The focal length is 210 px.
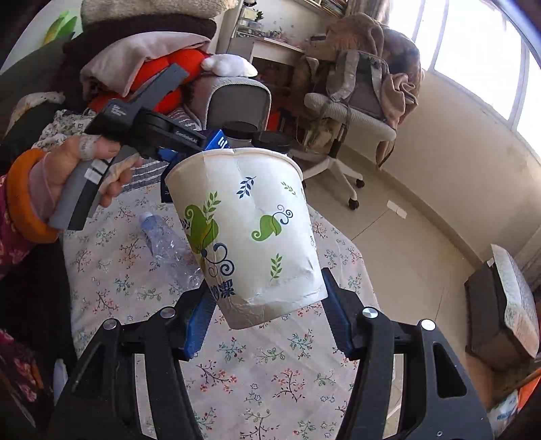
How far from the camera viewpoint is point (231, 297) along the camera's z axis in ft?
0.27

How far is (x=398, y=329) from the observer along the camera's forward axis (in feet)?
0.21

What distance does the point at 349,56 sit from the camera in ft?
2.47

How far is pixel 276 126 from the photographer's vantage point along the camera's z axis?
134.7cm

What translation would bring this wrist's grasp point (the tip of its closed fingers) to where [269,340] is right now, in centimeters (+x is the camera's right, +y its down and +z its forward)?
(-0.3, 14.5, 15.2)

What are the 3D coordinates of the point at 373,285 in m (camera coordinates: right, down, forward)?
(0.412, 0.257, 0.740)

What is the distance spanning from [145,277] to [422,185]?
1763mm

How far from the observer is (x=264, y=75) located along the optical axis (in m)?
1.20

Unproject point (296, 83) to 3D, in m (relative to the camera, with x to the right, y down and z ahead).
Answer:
(0.148, -0.791, 1.006)

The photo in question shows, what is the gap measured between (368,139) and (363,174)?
34.3cm

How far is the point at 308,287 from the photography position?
8.4 cm

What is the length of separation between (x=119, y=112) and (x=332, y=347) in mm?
415

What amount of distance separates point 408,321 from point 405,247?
464mm

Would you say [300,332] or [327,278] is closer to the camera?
[327,278]

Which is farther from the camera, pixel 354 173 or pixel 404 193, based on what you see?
pixel 404 193

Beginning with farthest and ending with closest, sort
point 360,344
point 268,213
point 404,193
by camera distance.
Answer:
point 404,193, point 268,213, point 360,344

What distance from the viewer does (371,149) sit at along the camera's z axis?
155.5 cm

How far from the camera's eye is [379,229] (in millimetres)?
1023

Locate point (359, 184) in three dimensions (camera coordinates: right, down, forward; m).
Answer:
(0.602, -0.248, 1.307)

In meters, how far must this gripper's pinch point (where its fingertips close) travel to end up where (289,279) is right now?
0.05

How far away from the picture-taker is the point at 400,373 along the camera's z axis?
1.497 feet

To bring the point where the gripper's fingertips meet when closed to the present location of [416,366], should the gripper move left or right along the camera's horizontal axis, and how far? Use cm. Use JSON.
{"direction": "right", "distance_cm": 5.1}

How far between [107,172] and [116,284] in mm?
225

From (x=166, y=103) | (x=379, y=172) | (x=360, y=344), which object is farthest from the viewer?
(x=379, y=172)

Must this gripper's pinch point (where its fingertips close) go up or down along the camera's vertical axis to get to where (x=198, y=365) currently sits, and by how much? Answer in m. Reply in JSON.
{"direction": "down", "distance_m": 0.167}

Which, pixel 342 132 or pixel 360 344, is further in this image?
pixel 342 132

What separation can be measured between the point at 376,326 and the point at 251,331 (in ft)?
0.88
